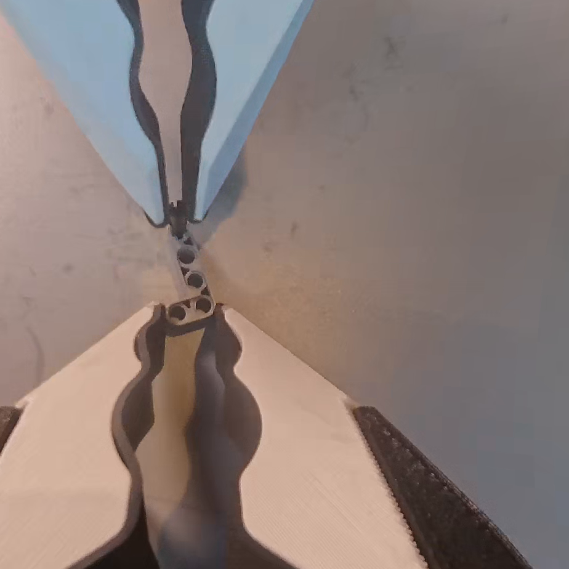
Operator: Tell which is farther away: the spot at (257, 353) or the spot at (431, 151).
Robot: spot at (431, 151)
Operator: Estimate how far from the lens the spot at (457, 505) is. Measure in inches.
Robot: 3.1
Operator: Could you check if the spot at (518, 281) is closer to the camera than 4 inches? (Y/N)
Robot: N
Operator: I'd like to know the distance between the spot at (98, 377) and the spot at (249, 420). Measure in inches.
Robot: 1.3
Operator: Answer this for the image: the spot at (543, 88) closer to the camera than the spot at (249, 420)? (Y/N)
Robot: N
